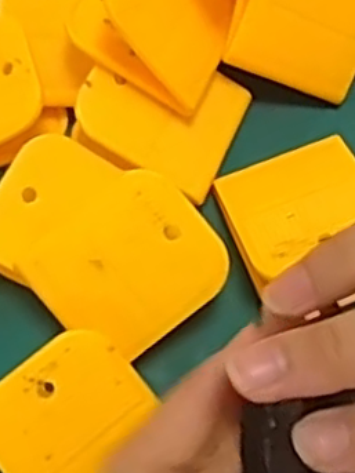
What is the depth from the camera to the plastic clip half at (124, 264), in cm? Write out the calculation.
Edges: (60, 321), (199, 212)
True size across the view ≈ 5.5 cm
Size in pixels = √((199 − 60)² + (321 − 212)²) = 177 px
Focal length ≈ 820 px
Distance = focal length × true size / size in pixels = 820 × 5.5 / 177 = 25.5 cm
